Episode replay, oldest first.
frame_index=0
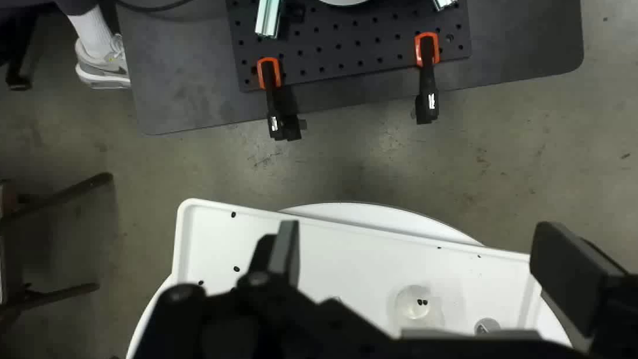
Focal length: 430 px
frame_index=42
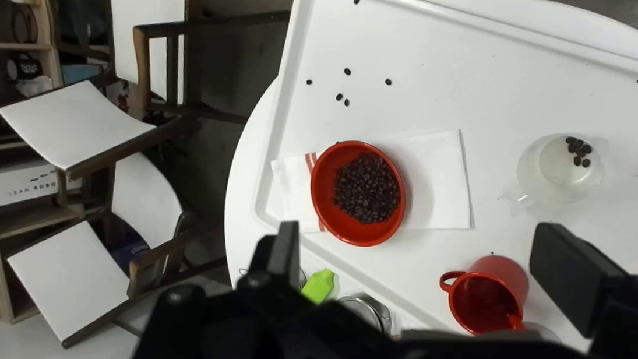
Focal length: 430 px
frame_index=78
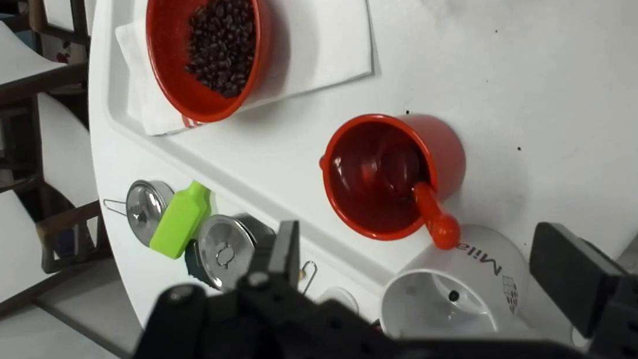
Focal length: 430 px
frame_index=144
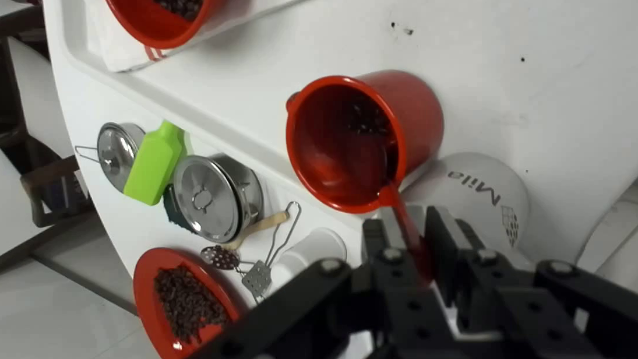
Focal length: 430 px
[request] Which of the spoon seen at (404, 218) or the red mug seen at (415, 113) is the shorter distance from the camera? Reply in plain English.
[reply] The spoon, it seems.
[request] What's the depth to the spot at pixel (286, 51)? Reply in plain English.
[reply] 37 cm.
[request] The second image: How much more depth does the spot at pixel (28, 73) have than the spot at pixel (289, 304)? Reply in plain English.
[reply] About 169 cm further away.
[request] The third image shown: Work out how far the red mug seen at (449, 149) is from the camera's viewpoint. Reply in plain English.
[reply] Estimated at 31 cm.
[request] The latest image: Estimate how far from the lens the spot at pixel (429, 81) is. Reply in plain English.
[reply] Depth: 31 cm.
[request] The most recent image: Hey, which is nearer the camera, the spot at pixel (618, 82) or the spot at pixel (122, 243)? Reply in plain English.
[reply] Pretty sure it's the spot at pixel (618, 82).
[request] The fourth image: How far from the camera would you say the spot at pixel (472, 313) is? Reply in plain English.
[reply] Roughly 11 cm from the viewpoint.
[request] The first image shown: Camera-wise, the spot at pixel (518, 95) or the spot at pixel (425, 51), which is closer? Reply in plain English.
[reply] I'd say the spot at pixel (425, 51).
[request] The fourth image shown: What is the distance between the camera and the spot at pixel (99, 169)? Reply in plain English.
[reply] 63 cm or so.
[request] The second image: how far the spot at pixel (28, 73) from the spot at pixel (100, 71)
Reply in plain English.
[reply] Around 29 cm, point to point.
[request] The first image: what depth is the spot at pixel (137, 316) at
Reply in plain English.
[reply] Around 182 cm.
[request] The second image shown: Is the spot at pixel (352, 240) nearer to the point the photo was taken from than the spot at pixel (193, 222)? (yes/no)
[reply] Yes
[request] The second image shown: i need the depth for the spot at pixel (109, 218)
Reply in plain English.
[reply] Close to 185 cm.
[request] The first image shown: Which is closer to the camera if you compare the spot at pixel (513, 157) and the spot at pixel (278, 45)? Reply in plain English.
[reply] Pretty sure it's the spot at pixel (278, 45).
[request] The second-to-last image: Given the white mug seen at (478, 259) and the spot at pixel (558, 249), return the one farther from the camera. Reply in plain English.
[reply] The white mug seen at (478, 259) is farther.
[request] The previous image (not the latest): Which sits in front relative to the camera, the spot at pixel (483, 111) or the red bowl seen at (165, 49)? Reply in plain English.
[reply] It looks like the spot at pixel (483, 111) is nearer.
